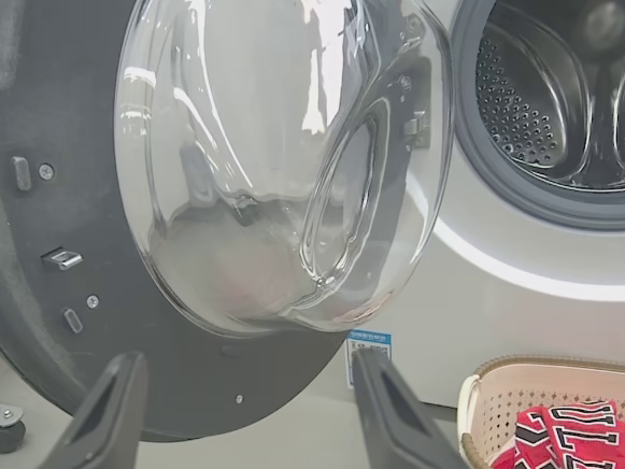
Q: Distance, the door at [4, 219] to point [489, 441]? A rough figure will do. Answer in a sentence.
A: The distance from the door at [4, 219] to point [489, 441] is 66 cm.
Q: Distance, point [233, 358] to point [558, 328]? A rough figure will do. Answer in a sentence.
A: The distance from point [233, 358] to point [558, 328] is 45 cm.
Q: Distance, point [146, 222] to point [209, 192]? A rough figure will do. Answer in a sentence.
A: The distance from point [146, 222] to point [209, 192] is 4 cm.
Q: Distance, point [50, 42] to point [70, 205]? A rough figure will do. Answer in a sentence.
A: The distance from point [50, 42] to point [70, 205] is 8 cm.
